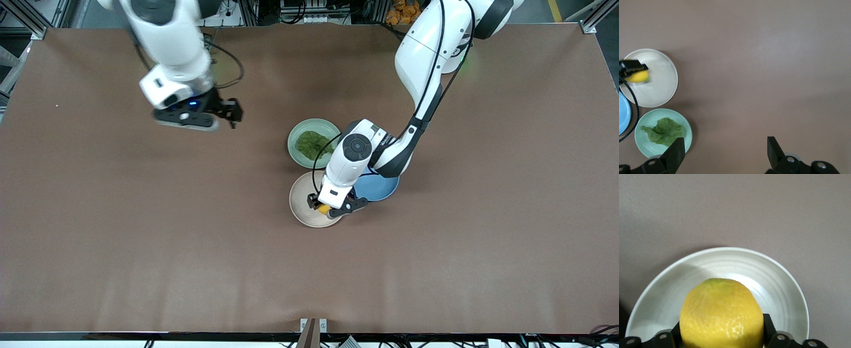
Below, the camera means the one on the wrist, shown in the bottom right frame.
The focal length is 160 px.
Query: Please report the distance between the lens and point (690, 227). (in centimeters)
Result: 17.7 cm
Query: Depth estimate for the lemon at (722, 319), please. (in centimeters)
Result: 9.8 cm
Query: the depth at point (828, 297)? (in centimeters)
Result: 22.3 cm
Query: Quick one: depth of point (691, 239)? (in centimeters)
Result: 17.8 cm
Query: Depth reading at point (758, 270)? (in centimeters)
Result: 18.0 cm
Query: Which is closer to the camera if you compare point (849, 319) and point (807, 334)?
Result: Point (807, 334)
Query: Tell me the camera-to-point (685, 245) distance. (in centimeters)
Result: 17.7 cm
